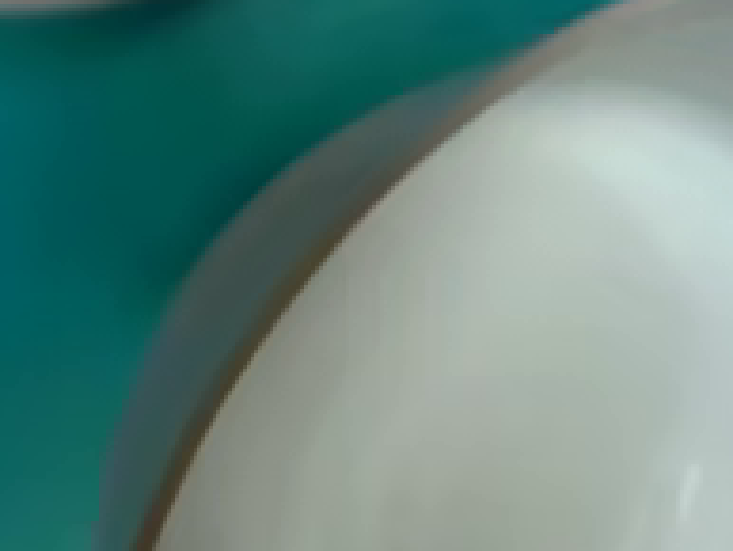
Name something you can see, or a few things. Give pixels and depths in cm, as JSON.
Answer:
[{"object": "white cup", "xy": [670, 423], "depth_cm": 15.0}]

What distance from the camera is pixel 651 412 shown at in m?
0.150

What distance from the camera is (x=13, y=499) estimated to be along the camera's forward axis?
0.204 m

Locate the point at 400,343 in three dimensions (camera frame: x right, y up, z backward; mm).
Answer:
(3, -7, -141)

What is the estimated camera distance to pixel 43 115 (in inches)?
7.71

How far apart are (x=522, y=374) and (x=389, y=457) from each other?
0.058 ft

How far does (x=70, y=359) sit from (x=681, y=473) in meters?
0.099

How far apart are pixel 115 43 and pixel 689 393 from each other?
0.336 ft

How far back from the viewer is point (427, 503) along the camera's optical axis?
0.145 metres

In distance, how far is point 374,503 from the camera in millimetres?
143

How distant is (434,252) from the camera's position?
141 millimetres

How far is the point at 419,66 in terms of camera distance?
0.687ft

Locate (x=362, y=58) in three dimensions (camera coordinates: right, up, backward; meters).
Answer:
(-0.001, 0.036, -0.207)

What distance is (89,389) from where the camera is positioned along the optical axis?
20.5 centimetres
